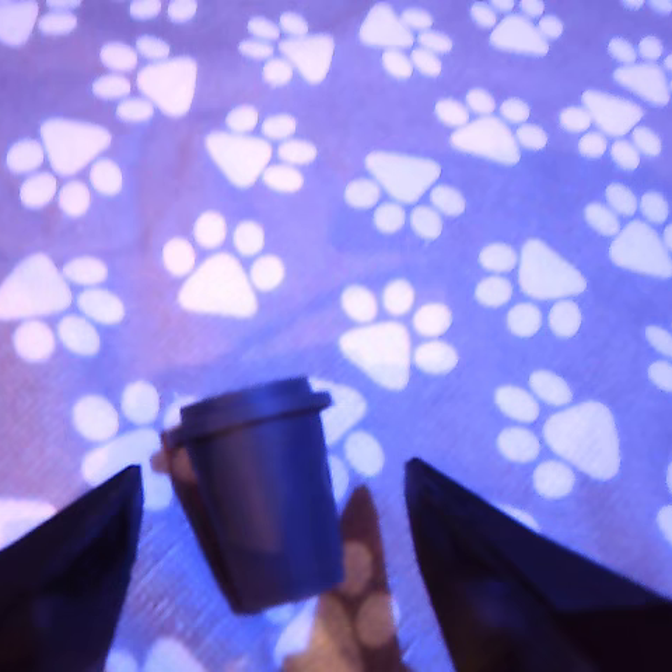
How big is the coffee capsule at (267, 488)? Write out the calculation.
True span ≈ 4.1 cm
Endpoints: (240, 390), (298, 599)
Apparent span = √((298 - 240)² + (599 - 390)²) = 217 px
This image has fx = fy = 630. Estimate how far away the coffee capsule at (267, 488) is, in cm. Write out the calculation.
Distance = focal length × true span / apparent span = 630 × 4.1 / 217 = 11.9 cm
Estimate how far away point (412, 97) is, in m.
0.202
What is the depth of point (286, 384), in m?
0.127
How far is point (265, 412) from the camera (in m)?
0.120
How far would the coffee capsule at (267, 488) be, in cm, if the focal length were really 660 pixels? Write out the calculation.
Distance = focal length × true span / apparent span = 660 × 4.1 / 217 = 12.5 cm
